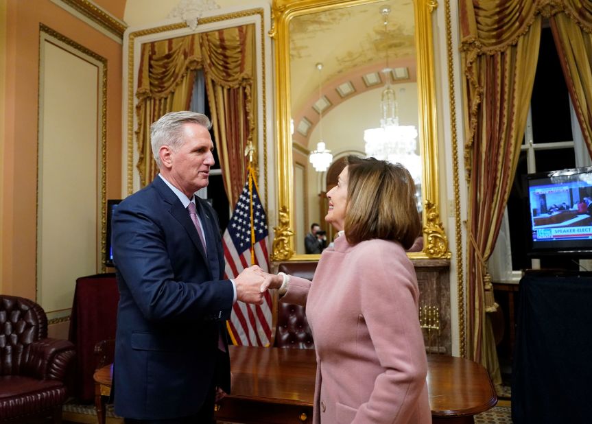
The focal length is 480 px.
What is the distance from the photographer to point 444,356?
8.64 ft

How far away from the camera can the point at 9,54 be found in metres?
4.05

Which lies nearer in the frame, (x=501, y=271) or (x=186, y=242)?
(x=186, y=242)

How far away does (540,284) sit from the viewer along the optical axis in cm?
292

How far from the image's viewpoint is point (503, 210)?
13.4ft

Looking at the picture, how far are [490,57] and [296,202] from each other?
7.16ft

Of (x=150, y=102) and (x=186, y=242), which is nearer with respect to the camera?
(x=186, y=242)

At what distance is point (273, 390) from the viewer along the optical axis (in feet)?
6.78

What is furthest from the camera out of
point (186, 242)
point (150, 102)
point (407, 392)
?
point (150, 102)

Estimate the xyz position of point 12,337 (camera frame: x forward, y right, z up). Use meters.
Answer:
(3.62, -2.16, -0.95)

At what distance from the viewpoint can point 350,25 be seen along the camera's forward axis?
15.3 ft

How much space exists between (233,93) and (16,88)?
77.1 inches

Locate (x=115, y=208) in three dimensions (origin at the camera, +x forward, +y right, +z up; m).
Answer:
(1.77, -0.67, 0.01)

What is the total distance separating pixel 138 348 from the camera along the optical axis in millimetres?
1683

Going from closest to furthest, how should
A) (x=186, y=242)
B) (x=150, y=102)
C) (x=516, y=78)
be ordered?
1. (x=186, y=242)
2. (x=516, y=78)
3. (x=150, y=102)

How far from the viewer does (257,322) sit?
14.5 ft

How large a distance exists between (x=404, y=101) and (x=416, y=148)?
1.47ft

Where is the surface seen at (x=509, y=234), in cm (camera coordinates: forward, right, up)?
(461, 207, -22)

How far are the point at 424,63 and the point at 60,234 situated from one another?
3748mm

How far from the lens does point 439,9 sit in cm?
438

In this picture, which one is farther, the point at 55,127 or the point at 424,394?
the point at 55,127

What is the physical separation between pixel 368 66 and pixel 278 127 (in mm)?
1044

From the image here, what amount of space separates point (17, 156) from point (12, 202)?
390 mm
